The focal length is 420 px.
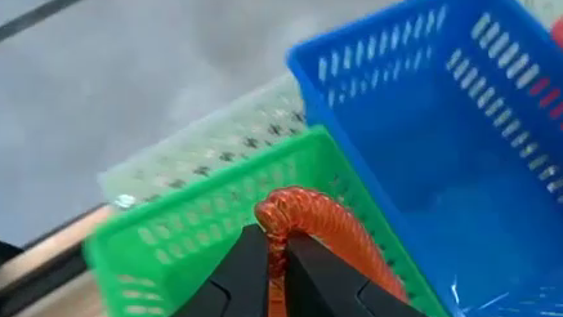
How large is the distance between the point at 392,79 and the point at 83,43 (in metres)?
1.555

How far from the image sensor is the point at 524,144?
0.235 m

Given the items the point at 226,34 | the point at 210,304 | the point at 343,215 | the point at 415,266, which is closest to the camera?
the point at 210,304

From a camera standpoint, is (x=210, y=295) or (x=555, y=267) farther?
(x=555, y=267)

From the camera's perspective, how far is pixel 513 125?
9.30 inches

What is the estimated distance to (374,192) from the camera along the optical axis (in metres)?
0.167

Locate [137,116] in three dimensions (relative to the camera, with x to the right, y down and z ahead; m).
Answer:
(-0.493, -0.143, 1.385)

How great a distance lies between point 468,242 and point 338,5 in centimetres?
151.0

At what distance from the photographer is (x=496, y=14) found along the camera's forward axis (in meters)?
0.218

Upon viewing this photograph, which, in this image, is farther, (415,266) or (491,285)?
(491,285)

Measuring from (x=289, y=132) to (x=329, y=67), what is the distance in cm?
5.1

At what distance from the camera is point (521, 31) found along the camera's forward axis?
212 mm

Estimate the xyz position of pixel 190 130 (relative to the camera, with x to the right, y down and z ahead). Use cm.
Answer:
(-5.4, -1.6, 24.3)

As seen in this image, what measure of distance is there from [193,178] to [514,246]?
0.561ft

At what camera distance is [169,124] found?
137.2cm

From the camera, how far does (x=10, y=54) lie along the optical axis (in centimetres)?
148.8

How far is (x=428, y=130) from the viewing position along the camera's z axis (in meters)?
0.245
